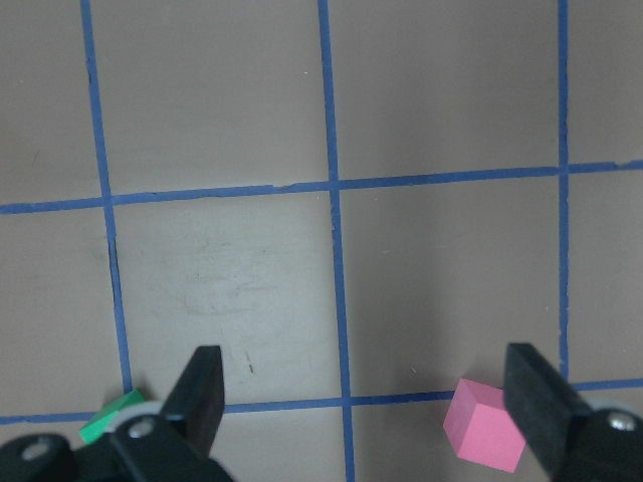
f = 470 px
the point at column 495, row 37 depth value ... 0.474 m
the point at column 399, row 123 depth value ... 0.483 m
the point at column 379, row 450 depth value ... 0.523 m
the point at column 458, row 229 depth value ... 0.495 m
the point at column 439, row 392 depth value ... 0.516 m
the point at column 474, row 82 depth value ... 0.478 m
